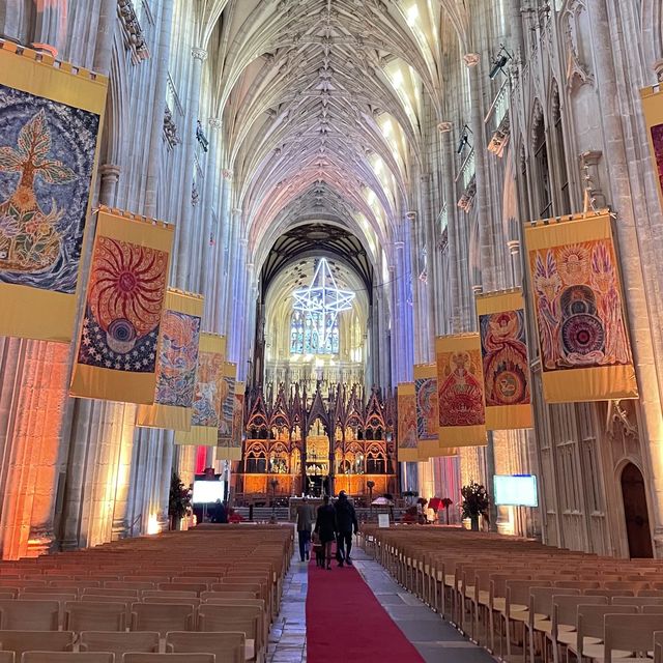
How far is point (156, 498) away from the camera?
1638 cm

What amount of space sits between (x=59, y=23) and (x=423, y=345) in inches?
910

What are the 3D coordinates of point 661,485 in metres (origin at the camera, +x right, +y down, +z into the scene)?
(5.02, 2.34, 9.42)

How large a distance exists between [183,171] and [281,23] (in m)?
12.5

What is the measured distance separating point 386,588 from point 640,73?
9.90 metres

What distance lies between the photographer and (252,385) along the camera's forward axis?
149 feet

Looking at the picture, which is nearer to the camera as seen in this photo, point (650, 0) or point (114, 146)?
point (650, 0)

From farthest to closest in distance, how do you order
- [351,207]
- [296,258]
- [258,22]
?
1. [296,258]
2. [351,207]
3. [258,22]

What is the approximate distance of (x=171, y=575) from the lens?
596cm

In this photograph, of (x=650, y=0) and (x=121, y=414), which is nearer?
(x=650, y=0)

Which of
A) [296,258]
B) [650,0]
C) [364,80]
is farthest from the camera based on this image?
[296,258]

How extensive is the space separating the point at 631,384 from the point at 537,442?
185 inches

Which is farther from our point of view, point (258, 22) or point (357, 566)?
point (258, 22)

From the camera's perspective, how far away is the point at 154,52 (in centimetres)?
1506

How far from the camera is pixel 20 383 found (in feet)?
29.5

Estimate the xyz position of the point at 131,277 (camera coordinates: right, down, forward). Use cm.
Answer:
(-307, -83, 948)

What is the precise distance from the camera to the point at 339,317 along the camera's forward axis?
61.1 metres

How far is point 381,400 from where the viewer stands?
3506cm

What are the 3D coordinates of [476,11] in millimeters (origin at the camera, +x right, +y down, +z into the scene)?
(4708, -10412, 20156)

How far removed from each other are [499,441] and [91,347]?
12278 mm

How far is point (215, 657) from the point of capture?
3020 millimetres

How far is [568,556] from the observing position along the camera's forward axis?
335 inches

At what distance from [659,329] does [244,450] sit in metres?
25.5
